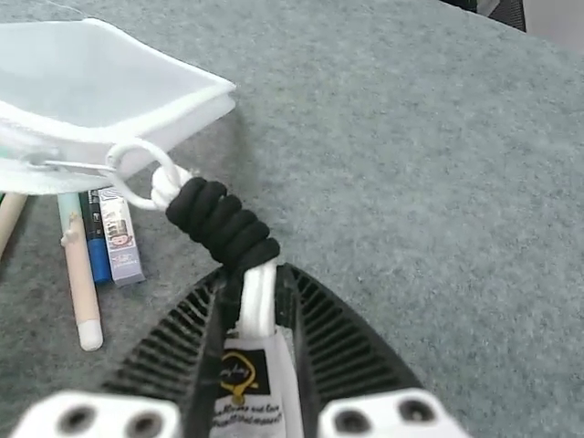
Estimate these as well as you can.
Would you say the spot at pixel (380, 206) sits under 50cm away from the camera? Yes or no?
Yes.
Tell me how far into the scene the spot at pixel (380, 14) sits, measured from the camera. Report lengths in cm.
~40.7cm.
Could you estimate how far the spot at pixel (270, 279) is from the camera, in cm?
~12.6cm.
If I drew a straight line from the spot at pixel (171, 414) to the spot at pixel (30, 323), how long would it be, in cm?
~20.7cm.
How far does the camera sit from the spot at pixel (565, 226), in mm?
~334mm.
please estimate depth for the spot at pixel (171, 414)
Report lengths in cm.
~7.0cm.
